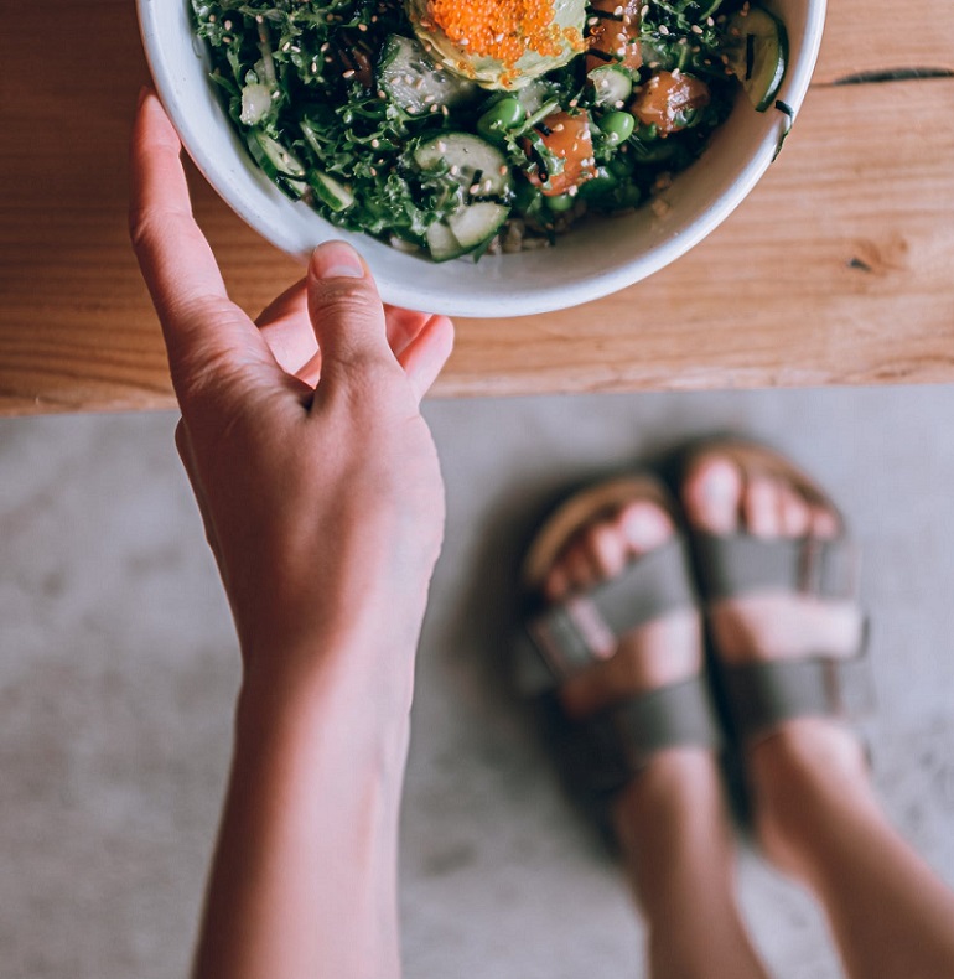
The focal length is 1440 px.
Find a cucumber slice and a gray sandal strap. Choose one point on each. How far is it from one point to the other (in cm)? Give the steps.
Cucumber slice: pixel (757, 53), depth: about 43.5 cm
Gray sandal strap: pixel (603, 616), depth: about 76.3 cm
Gap in the image plane: about 19.9 cm
Depth gap = 76.3 - 43.5 = 32.8 cm
Distance = sqrt(gap in the image plane^2 + depth gap^2) = sqrt(19.9^2 + 32.8^2) = 38.4 cm
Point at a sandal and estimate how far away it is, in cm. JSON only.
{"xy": [599, 638], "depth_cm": 76.4}
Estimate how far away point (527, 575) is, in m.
0.750
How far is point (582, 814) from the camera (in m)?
0.769
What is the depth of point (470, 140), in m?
0.443
